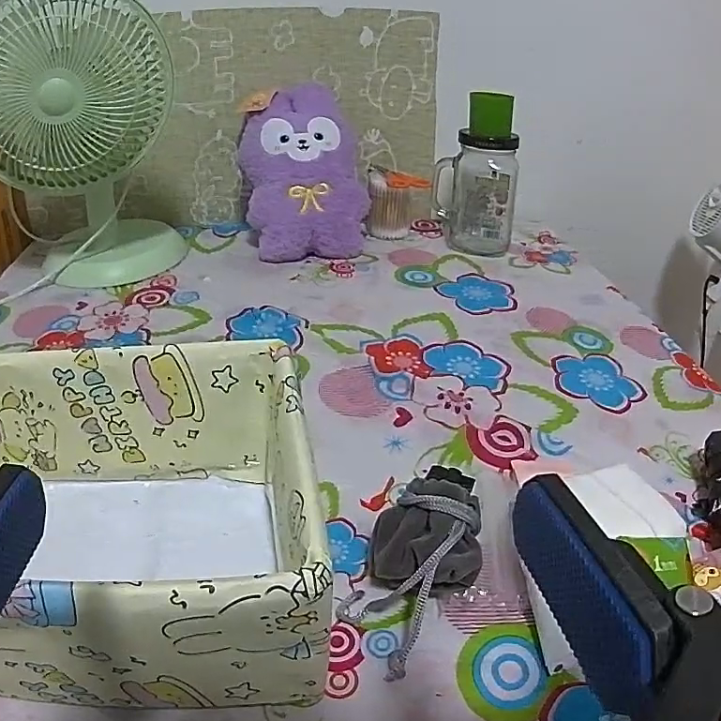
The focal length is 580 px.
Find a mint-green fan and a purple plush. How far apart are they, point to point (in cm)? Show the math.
Mint-green fan: pixel (65, 67), depth ≈ 46.3 cm
Purple plush: pixel (309, 203), depth ≈ 62.3 cm
Offset in the image plane ≈ 24.9 cm
Depth offset = 62.3 − 46.3 = 16.0 cm
Distance = √(offset in the image plane² + depth offset²) = √(24.9² + 16.0²) = 29.6 cm
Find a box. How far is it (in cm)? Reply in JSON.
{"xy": [216, 406], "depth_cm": 30.6}
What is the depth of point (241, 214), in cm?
76.9
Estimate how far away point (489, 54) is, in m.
0.678
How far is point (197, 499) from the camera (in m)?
0.312
